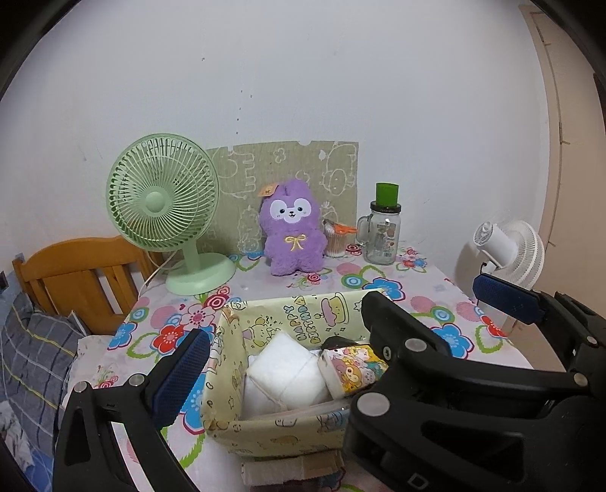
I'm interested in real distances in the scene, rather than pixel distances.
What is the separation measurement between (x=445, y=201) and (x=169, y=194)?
0.757m

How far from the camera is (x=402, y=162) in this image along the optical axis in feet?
1.882

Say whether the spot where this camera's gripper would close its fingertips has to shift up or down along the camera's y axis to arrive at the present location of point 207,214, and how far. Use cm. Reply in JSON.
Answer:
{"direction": "up", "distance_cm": 12.5}

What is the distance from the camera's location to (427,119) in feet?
1.699

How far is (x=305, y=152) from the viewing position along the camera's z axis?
1.748 ft

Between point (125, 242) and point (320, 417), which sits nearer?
point (320, 417)

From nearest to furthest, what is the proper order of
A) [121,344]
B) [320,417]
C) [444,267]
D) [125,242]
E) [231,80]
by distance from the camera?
1. [320,417]
2. [121,344]
3. [231,80]
4. [125,242]
5. [444,267]

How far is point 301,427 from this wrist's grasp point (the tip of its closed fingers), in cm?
7.8

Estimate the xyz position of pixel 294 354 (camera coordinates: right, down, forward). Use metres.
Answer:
(-0.012, 0.099, 0.246)

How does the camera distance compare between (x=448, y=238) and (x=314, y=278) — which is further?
(x=448, y=238)

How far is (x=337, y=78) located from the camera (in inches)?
17.58

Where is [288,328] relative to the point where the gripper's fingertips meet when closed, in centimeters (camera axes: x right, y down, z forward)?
(-2.0, 4.3, 14.8)

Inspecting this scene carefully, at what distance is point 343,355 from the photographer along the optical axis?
0.222 metres

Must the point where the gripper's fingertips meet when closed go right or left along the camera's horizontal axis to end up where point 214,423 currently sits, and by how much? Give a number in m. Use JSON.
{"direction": "left", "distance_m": 0.065}

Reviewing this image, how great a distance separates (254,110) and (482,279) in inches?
22.24

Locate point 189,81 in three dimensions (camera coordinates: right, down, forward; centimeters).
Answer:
(-28.7, -45.7, 39.1)

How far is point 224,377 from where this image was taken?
0.192m

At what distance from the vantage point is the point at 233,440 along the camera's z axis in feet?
0.445

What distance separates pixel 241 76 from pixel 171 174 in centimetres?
33.4

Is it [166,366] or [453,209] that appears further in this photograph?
[453,209]

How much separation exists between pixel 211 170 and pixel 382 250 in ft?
1.302

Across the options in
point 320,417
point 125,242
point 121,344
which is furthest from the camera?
point 125,242

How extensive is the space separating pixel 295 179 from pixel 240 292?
0.309 metres

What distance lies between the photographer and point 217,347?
0.666 feet

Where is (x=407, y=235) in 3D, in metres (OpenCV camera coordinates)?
(0.320, -0.091, 0.678)

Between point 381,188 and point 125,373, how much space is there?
600mm

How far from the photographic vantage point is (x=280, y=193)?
20.62 inches
